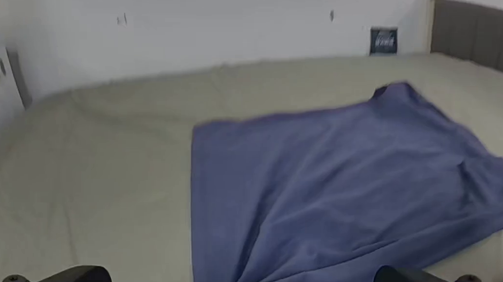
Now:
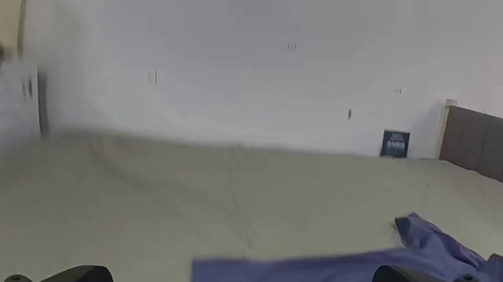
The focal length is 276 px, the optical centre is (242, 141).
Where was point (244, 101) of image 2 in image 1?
[221, 19]
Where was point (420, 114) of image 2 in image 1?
[405, 8]
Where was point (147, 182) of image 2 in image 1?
[138, 120]
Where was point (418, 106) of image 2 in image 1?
[402, 0]
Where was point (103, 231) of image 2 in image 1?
[102, 177]
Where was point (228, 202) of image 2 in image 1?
[223, 119]
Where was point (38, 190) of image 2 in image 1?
[32, 160]
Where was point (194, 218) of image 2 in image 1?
[191, 142]
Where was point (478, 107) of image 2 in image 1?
out of view
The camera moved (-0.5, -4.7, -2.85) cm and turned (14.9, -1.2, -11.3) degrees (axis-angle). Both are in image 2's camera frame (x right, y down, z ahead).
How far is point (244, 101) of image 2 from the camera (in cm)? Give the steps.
Match in image 1: (221, 19)
Lens distortion: too large to triangulate
Estimated depth ≈ 130.9 cm
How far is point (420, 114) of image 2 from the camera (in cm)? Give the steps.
Match in image 1: (405, 8)
Lens distortion: too large to triangulate
Estimated depth ≈ 132.9 cm
